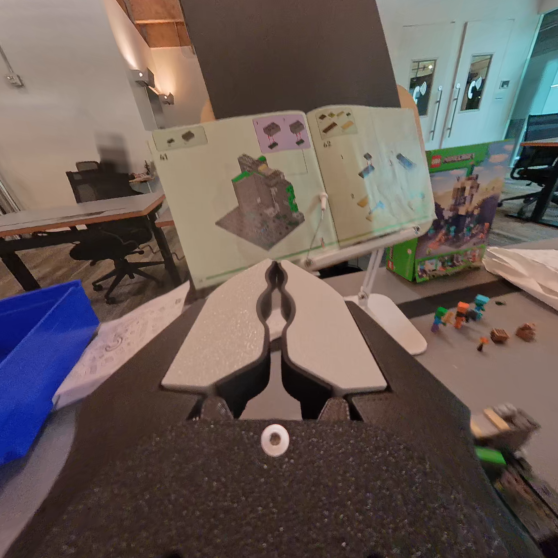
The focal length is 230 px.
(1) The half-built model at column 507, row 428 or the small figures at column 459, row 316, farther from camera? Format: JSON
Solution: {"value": "small figures"}
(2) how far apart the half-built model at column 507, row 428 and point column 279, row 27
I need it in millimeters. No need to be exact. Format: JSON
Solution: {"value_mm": 477}
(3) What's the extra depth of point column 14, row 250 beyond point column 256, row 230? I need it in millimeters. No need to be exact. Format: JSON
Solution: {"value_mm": 1156}
